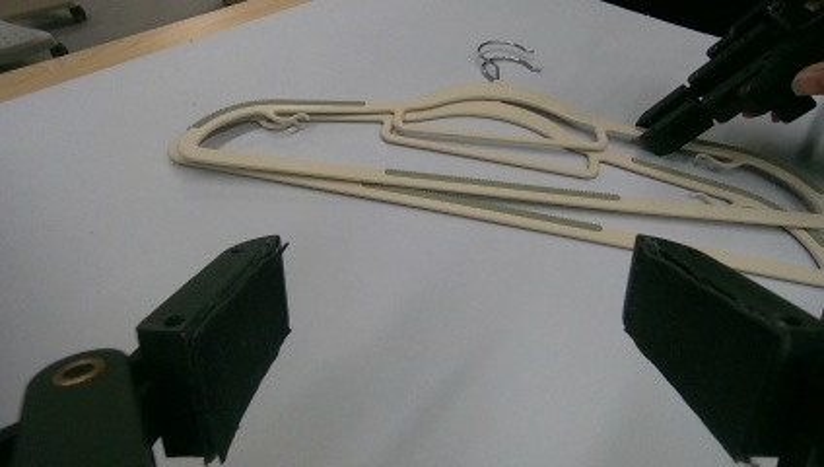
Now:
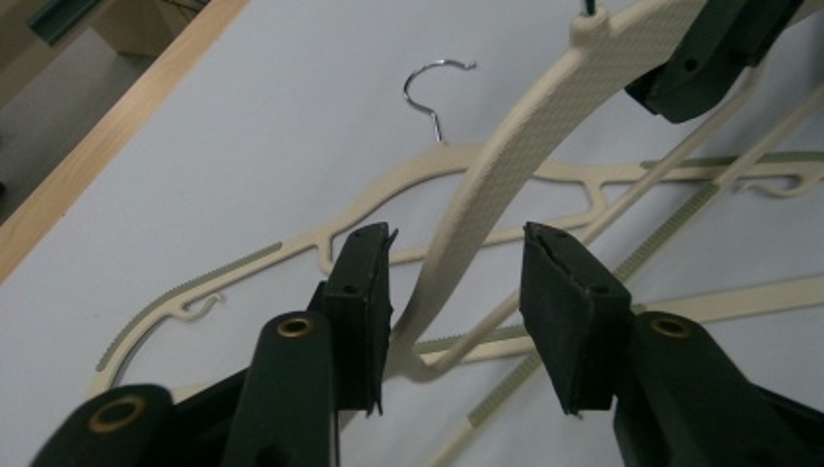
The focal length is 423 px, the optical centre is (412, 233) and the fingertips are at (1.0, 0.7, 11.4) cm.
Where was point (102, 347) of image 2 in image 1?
[199, 115]
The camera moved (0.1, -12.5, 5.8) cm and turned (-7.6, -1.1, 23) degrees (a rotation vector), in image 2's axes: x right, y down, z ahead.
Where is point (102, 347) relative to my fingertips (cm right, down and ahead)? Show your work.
In image 1: (199, 115)
Lens distortion: small
With the camera's turn undone = (199, 115) rotated by (7.6, 1.1, -23) degrees = (161, 150)
Parallax in y = 150 − 347 = -197 px
Pixels from centre = 150 − 233 = -83 px
Depth = (focal length × move down − pixels from centre × move ahead) / parallax = (423 × (-12.5) − (-83) × 5.8) / (-197) = (-5287.5 − (-481.4)) / (-197) = -4806.1 / (-197) = 24.4 cm
Right of the camera ≈ -18.1 cm
Down from the camera ≈ 6.6 cm
Offset = (right, down, depth) − fingertips = (-18.1, 6.6, 24.4) − (1.0, 0.7, 11.4) = (-19.1, 5.9, 13.0) cm
Between the fingers? no
